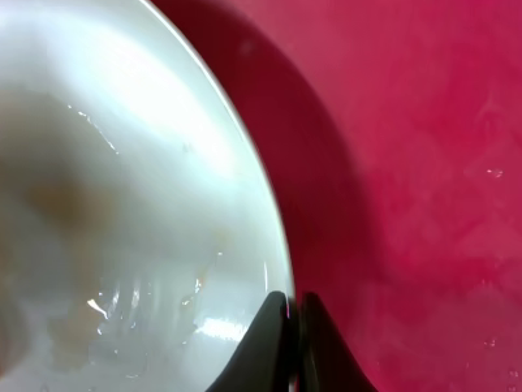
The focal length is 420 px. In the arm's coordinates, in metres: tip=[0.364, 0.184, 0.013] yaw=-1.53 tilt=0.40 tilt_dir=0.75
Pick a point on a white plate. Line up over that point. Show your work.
White plate: at (34, 55)
Going straight down, the gripper lands at: (310, 280)
Gap right in the picture: about -0.083 m
Gap up in the picture: about 0.059 m
Picture right, in the arm's axes = (cos(yaw), sin(yaw)) = (cos(-1.53), sin(-1.53)) = (0.041, -0.999)
Picture up, in the arm's axes = (-sin(yaw), cos(yaw)) = (0.999, 0.041)
Move = gap right * picture right + gap up * picture up = -0.083 * (0.041, -0.999) + 0.059 * (0.999, 0.041) = (0.056, 0.085) m
Goal = tip + move = (0.364, 0.184) + (0.056, 0.085) = (0.420, 0.269) m
Length of the move = sqrt(0.056^2 + 0.085^2) = 0.102 m
Lined up before moving (within 0.02 m)? 0.102 >= 0.02, so no
